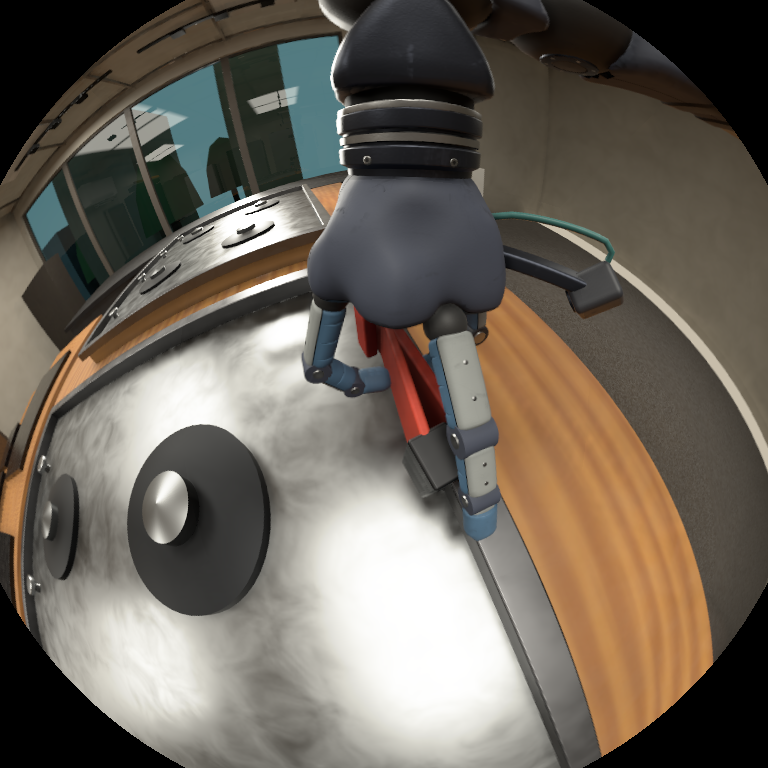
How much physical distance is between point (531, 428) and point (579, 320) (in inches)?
82.64

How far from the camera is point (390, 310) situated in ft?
0.295

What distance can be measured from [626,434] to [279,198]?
1.747 meters

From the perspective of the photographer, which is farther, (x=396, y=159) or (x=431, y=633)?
(x=431, y=633)

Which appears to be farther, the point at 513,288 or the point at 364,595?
the point at 513,288

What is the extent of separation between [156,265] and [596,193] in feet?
16.464

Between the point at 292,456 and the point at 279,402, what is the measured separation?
0.066 metres

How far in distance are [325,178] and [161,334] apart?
8.010ft

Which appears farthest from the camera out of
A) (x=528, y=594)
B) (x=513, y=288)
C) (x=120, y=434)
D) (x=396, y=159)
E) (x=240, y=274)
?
(x=513, y=288)

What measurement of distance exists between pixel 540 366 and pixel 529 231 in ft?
12.842

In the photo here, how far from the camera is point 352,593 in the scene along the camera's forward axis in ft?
0.475

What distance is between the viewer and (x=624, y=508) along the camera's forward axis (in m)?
0.181

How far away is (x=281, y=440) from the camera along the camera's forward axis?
229 millimetres

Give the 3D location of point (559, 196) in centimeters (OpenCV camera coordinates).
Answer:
(296.2, -316.4, 287.1)

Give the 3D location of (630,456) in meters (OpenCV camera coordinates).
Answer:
(0.312, 0.092, 0.215)

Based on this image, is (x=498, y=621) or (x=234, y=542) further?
(x=234, y=542)

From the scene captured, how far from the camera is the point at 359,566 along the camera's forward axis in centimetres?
15.8

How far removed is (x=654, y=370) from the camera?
1292 mm

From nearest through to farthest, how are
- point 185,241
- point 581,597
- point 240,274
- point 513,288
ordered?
1. point 581,597
2. point 240,274
3. point 185,241
4. point 513,288

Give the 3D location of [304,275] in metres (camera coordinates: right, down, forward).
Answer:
(-0.122, -0.167, 0.364)

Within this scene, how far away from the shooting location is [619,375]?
1315 mm

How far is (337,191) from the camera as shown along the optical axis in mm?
1237

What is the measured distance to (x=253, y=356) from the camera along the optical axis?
0.306 meters
